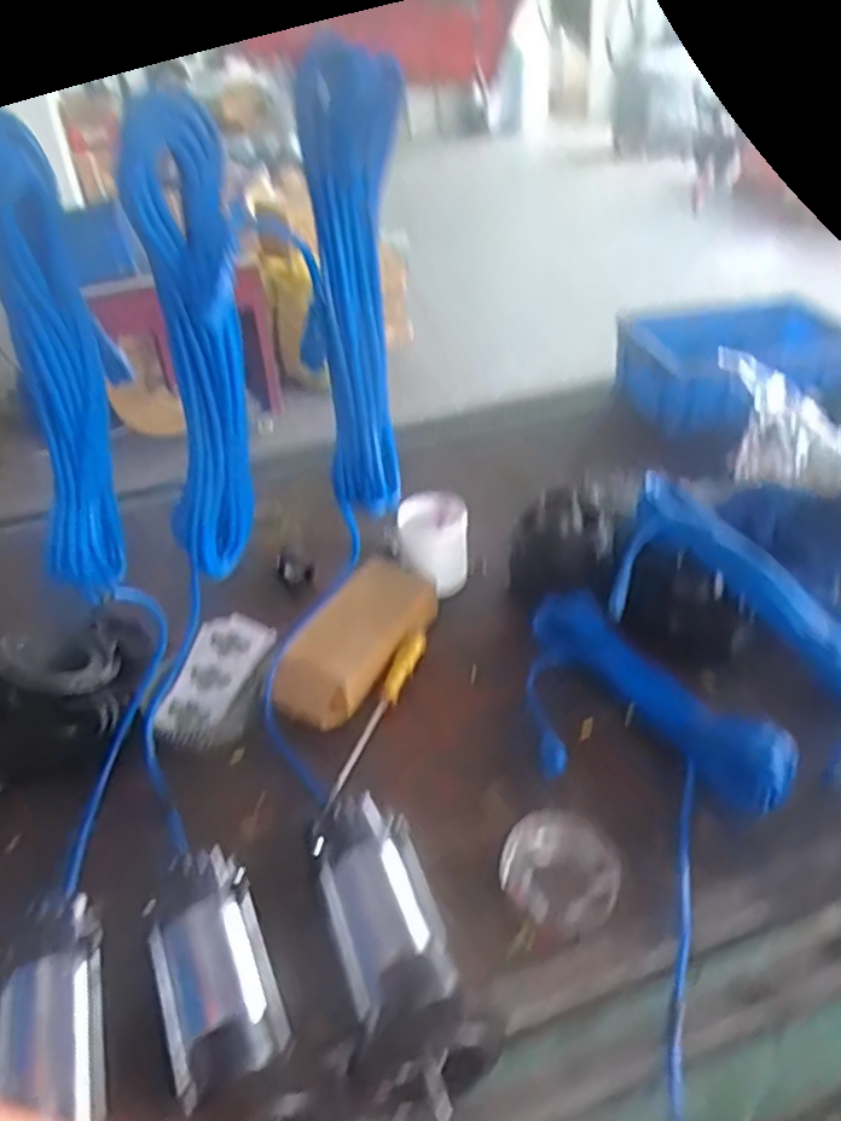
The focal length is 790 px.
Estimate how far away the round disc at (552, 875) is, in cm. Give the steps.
Edges: (560, 810), (560, 939)
Physical span ~ 12.2 cm
Span in the image = 939 - 810 = 129 px
Depth = focal length * physical span / span in the image = 790 * 12.2 / 129 = 74.7 cm
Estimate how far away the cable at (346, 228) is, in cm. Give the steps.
Edges: (346, 43), (346, 506)
Physical span ~ 36.3 cm
Span in the image = 506 - 43 = 463 px
Depth = focal length * physical span / span in the image = 790 * 36.3 / 463 = 61.9 cm
